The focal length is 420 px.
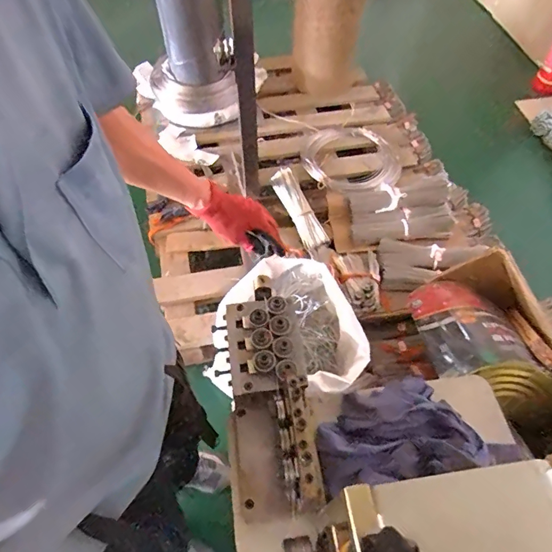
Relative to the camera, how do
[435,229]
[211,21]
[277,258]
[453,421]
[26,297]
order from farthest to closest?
[211,21] → [435,229] → [277,258] → [453,421] → [26,297]

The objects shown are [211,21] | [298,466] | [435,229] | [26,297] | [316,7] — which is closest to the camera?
[26,297]

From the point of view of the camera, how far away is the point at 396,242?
1358 millimetres

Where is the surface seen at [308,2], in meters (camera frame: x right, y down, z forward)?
(0.141, -1.176, 1.803)

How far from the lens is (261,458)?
25.17 inches

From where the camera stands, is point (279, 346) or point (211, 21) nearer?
point (279, 346)

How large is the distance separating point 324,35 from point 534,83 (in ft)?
3.687

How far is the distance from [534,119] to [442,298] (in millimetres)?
1335

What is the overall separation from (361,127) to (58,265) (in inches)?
67.10

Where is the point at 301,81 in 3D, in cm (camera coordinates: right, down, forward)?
(11.8, -91.0, 195.9)

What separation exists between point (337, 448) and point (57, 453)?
0.428 metres

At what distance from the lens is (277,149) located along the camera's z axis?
1.754 meters

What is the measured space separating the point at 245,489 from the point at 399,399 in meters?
0.271

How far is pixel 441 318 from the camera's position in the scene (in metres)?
1.057

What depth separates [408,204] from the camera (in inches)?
60.83

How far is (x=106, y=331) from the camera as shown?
1.041 ft

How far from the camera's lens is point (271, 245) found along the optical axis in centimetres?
69.3

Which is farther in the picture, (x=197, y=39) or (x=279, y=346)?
(x=197, y=39)

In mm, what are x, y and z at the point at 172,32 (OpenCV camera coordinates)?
(-385, -909, 1567)

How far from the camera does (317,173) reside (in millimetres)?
1596

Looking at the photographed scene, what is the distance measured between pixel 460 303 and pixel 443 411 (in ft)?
1.642

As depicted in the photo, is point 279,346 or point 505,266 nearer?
point 279,346

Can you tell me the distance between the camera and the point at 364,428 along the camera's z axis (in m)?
0.641
